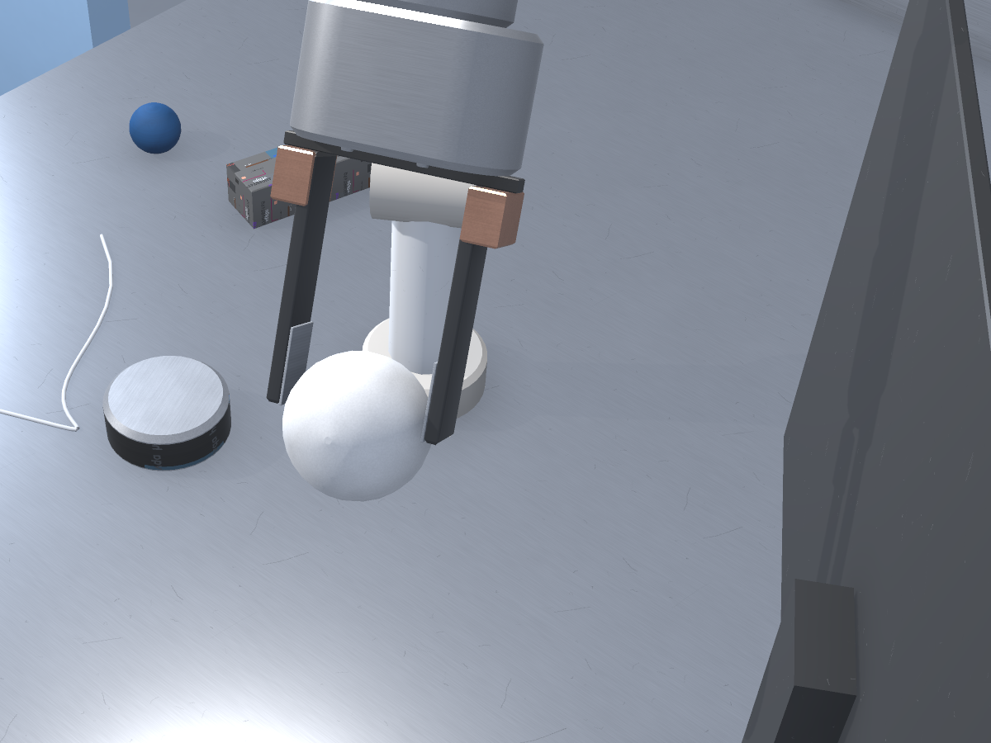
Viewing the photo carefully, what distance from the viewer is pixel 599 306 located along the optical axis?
47.14 inches

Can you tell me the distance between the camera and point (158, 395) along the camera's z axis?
3.433ft

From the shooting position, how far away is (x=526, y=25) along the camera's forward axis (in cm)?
148.9

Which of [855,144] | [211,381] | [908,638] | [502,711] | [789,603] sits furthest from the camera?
[855,144]

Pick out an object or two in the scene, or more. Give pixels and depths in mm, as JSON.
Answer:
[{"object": "ball", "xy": [356, 426], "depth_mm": 647}]

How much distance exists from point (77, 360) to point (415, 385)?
515 millimetres

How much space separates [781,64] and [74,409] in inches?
29.96

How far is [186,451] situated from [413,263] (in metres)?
0.199

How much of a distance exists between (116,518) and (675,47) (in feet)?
2.467

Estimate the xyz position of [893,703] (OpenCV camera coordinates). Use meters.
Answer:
(0.143, 0.120, 0.552)

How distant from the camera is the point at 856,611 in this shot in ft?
2.115

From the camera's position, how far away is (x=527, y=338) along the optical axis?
1165 millimetres

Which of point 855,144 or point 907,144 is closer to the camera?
point 907,144

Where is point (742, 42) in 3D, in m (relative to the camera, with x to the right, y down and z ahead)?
(0.241, -0.320, 1.494)

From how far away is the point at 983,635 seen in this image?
452 mm

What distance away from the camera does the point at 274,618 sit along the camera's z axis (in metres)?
0.962

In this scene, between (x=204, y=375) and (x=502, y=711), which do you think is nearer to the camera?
(x=502, y=711)

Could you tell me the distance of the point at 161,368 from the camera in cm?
106.5
